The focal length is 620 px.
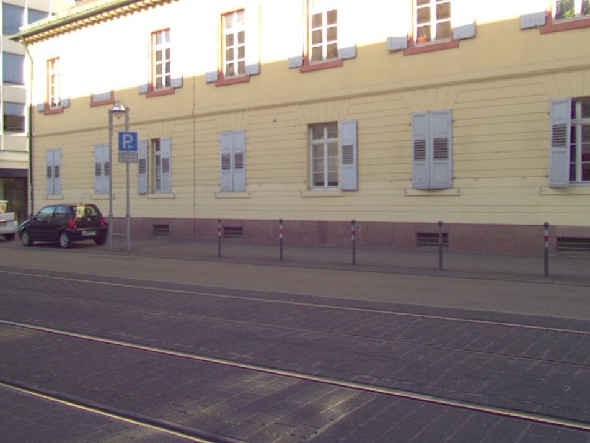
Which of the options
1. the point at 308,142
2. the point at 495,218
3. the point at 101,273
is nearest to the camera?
the point at 101,273

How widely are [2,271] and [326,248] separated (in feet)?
30.0

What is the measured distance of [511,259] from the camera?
14.8m

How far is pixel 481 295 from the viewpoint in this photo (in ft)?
32.7

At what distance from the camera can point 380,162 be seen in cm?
1775

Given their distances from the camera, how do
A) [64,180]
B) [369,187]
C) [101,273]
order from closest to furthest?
[101,273] < [369,187] < [64,180]

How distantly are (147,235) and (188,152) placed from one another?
12.1 feet

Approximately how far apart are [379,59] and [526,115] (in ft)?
14.1

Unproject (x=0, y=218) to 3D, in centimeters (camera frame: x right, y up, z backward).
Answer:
(-1145, 10, -2319)

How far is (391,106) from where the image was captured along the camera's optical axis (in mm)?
17469

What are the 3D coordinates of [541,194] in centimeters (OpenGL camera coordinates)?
(587, 64, -1543)

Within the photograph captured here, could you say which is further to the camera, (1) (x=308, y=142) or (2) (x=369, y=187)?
(1) (x=308, y=142)

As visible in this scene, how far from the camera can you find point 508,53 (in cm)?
1567

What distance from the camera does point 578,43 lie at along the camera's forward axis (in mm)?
14812

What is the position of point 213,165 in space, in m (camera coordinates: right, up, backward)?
(-2.86, 1.90, -21.30)

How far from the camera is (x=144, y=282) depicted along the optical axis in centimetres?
1091

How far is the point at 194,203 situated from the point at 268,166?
3.45m

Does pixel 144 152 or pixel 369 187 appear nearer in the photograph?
pixel 369 187

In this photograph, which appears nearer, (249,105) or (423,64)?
(423,64)

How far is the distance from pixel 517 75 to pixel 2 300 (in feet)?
41.7

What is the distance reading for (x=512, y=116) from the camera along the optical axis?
15.7 meters

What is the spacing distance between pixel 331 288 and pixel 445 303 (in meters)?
2.11

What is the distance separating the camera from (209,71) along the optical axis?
833 inches
